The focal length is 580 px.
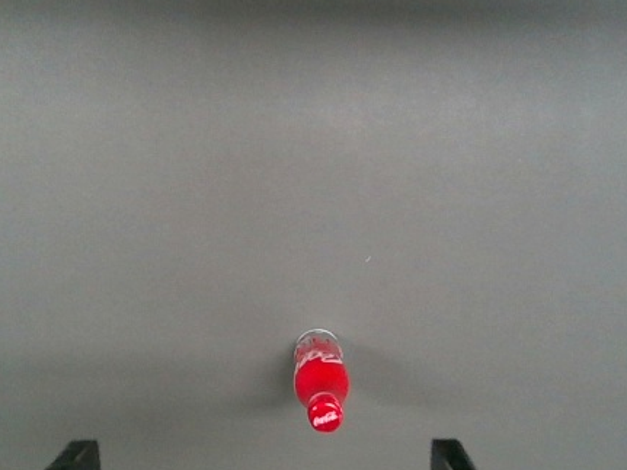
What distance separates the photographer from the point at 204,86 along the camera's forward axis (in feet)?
1.974

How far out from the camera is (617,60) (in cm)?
61.0

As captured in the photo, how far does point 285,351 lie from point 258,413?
0.255 feet

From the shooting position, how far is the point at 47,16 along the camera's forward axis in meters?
0.586

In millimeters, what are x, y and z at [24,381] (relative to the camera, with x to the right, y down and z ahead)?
(-322, 164, 632)

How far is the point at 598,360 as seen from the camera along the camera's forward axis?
65.0 cm

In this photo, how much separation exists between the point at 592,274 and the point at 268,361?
1.199ft

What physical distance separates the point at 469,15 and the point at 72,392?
586mm

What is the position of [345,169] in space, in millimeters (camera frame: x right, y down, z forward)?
(34, -69, 617)

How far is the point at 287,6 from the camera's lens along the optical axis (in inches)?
23.45

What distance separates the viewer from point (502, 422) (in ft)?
2.152

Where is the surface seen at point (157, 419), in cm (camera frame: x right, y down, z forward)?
(-17.5, 20.8, 64.0)

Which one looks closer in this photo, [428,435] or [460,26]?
[460,26]

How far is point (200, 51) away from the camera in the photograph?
59.7 centimetres

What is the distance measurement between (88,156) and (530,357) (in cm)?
52.7

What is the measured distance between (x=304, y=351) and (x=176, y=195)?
0.214m

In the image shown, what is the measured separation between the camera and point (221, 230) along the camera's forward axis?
61.9cm

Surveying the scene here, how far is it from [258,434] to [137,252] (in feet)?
0.801

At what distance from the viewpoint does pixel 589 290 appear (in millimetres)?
639

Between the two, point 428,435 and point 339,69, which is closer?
point 339,69

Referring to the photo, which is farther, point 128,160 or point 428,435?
point 428,435
